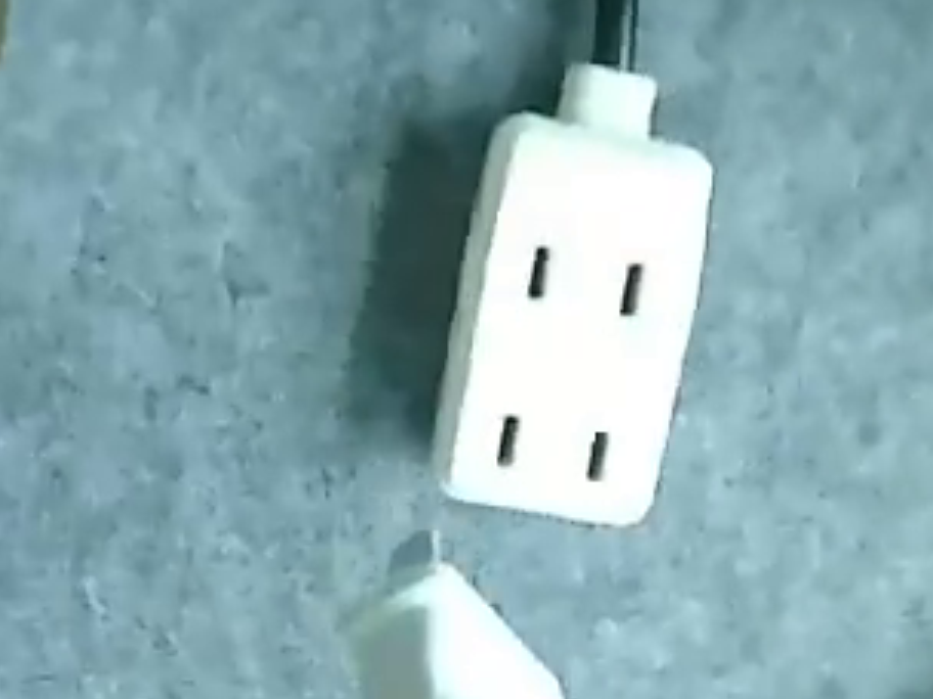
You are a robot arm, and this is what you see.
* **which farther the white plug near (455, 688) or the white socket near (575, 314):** the white socket
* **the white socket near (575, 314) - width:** 3.0cm
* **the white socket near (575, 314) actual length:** 5.6cm
